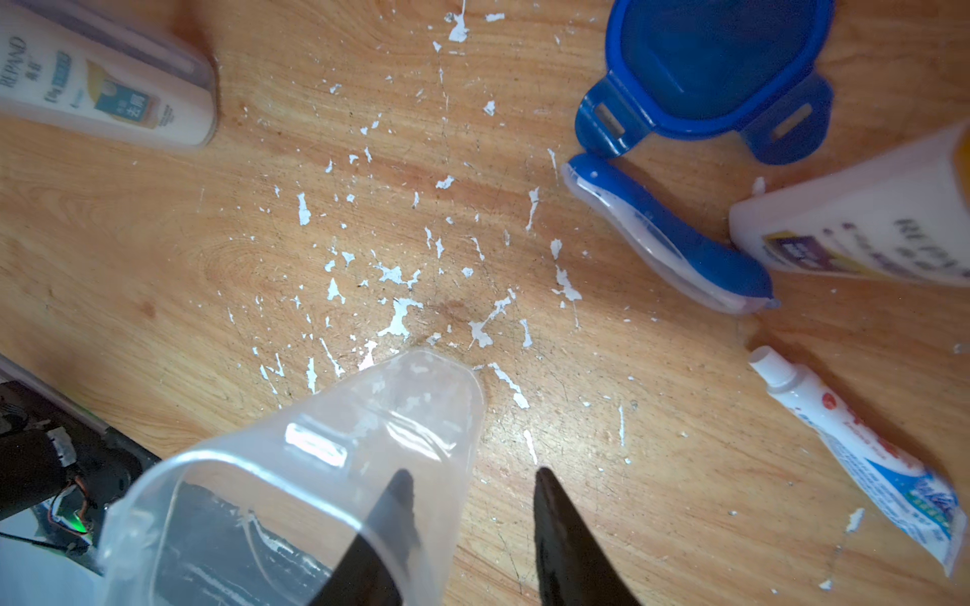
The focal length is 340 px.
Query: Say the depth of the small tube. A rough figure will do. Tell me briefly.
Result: Around 14 centimetres.
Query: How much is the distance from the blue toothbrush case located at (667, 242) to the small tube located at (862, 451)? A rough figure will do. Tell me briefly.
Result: Roughly 11 centimetres.
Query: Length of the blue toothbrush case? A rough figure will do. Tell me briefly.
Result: About 11 centimetres, I think.
